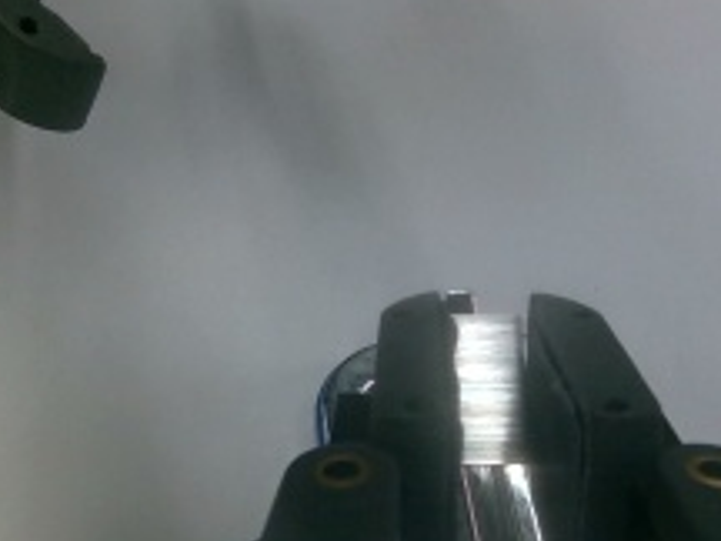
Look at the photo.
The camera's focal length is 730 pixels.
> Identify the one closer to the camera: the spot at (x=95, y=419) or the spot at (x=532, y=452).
the spot at (x=532, y=452)
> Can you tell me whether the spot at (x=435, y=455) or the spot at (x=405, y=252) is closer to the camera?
the spot at (x=435, y=455)
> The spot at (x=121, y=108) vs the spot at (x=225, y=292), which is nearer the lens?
the spot at (x=225, y=292)
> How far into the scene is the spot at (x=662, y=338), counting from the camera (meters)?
0.176 m
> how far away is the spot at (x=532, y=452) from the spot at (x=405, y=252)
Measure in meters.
0.119 m
